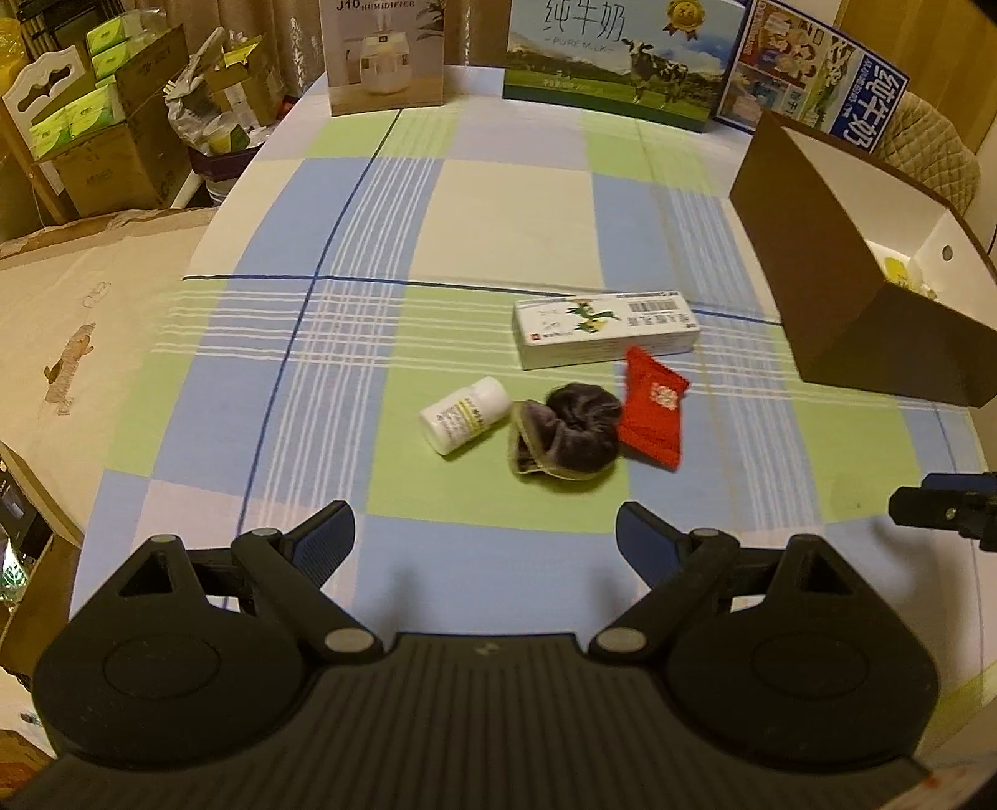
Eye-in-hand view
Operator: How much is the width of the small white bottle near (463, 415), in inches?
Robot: 1.1
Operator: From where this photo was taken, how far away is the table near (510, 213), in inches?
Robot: 14.8
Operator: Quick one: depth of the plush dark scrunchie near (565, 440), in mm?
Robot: 232
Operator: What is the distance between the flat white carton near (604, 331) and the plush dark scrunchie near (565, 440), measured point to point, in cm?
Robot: 9.0
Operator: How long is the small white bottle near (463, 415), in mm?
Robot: 50
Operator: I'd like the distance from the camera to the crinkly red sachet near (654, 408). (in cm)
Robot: 26.0
